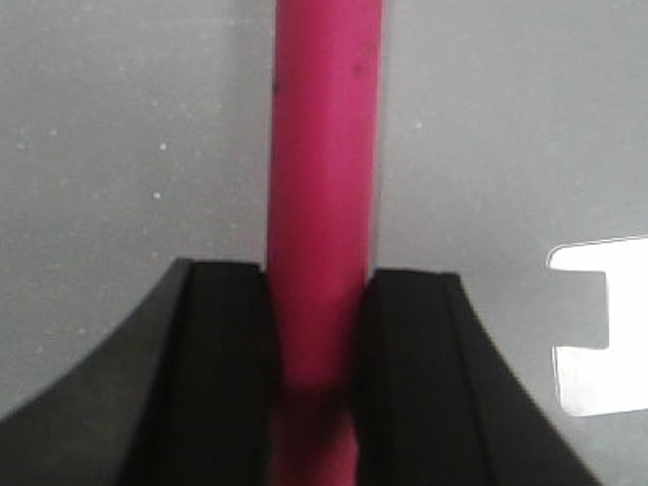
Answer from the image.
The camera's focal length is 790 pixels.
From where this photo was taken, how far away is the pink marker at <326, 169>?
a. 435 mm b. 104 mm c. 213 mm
b
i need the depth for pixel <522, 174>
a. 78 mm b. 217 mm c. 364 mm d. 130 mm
d
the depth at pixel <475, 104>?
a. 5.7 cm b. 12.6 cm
b
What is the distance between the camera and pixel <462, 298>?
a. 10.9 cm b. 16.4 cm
a
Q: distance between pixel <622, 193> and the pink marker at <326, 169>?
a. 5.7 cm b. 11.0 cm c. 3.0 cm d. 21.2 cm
a
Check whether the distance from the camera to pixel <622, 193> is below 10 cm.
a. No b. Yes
a
